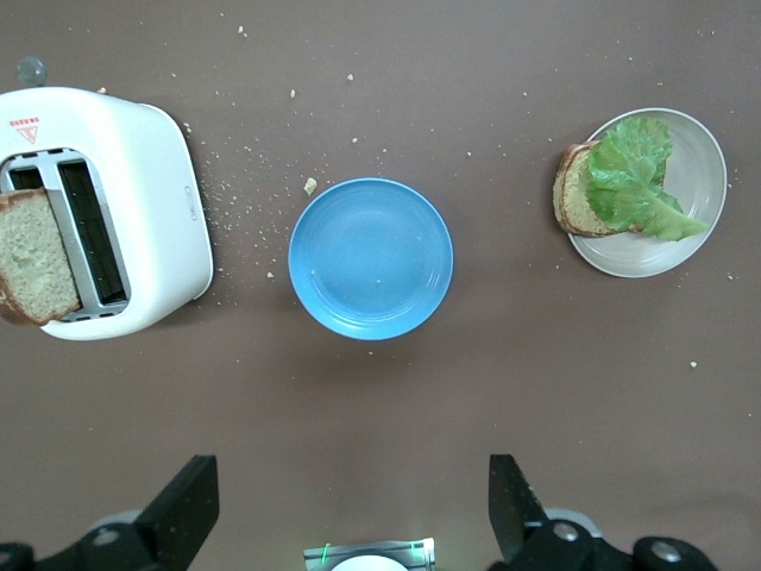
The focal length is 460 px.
How far is it, along the gripper's heading, from the fingertips to the slice at (38, 288)?
[A] 8.5 inches [B] 4.2 inches
Answer: [A]
How far is it, along the gripper's heading, from the fingertips to the toaster at (109, 157)?
[A] 18.2 inches [B] 9.4 inches [C] 4.9 inches
Answer: [B]
How far is it, along the gripper's heading, from the fingertips to the plate at (371, 258)?
[A] 27.1 inches [B] 16.4 inches
Answer: [B]
Give the horizontal offset in the image from the fingertips to the toaster at (109, 157).
[A] 8.8 inches right [B] 8.8 inches left
Answer: [B]
left/right + up/down from the gripper's centerline to the slice at (38, 288)
[A] 10.8 inches right, then 1.8 inches up [B] 10.8 inches left, then 1.8 inches down [C] 10.8 inches right, then 1.8 inches down [D] 10.8 inches left, then 1.8 inches up
Answer: [D]
Is the gripper lined up with the plate at (371, 258) to within 2 inches?
[A] No [B] Yes
Answer: [A]
